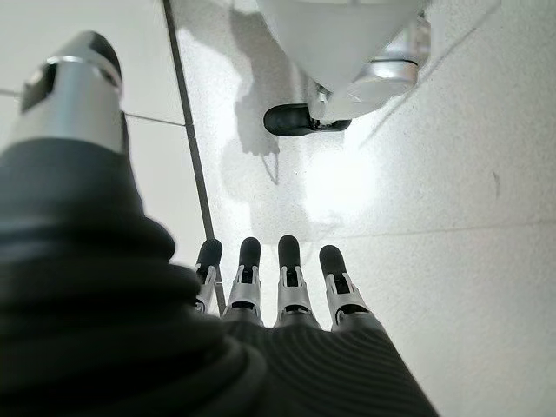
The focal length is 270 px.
Is the spot at pixel (132,15) located more distant from the camera compared to the spot at pixel (453,277)?
Options: No | Yes
Answer: No
What distance is the spot at pixel (365,189) from the camera at?
Options: 125.3 centimeters | 13.5 centimeters | 28.4 centimeters | 59.6 centimeters
Answer: 59.6 centimeters
In this picture, how far from the camera is the pale floor at (452,174)?
Options: 26.1 centimeters | 57.2 centimeters | 125.3 centimeters
Answer: 57.2 centimeters
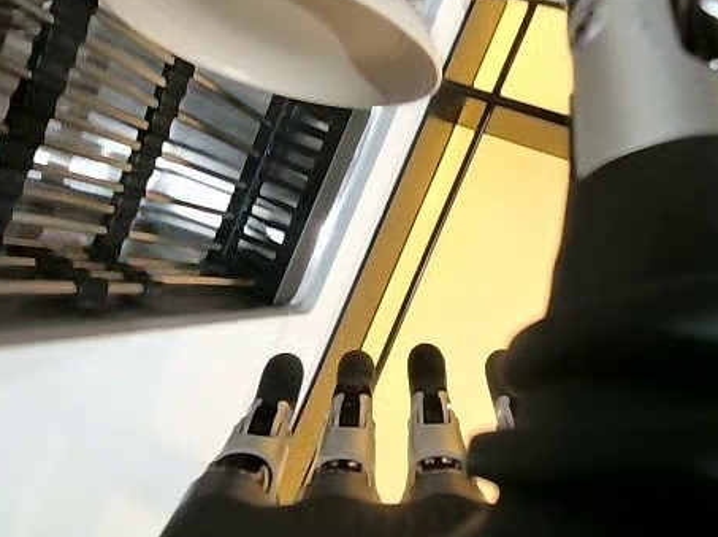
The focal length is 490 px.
Is the spot at pixel (335,144) located more distant from the camera compared to the spot at pixel (476,401)?
Options: No | Yes
Answer: No
What distance is the spot at pixel (30,87) from the camera at?
Options: 26.8 centimeters | 10.4 centimeters | 6.5 centimeters | 16.7 centimeters
Answer: 26.8 centimeters
In this picture, how far from the camera is the spot at pixel (552,167)?
Options: 48.8 centimeters | 105.7 centimeters
Answer: 48.8 centimeters
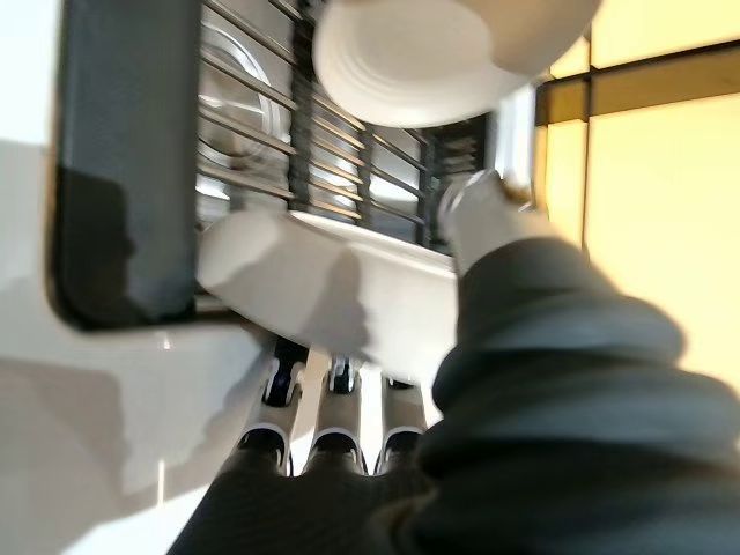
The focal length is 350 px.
What distance is the spot at pixel (103,232) from the camera at?
Options: 6.2 centimeters | 9.9 centimeters | 15.9 centimeters
Answer: 9.9 centimeters
In this picture, how far from the camera is the spot at pixel (65,317)?
Options: 9.2 centimeters | 15.7 centimeters | 26.7 centimeters
Answer: 9.2 centimeters
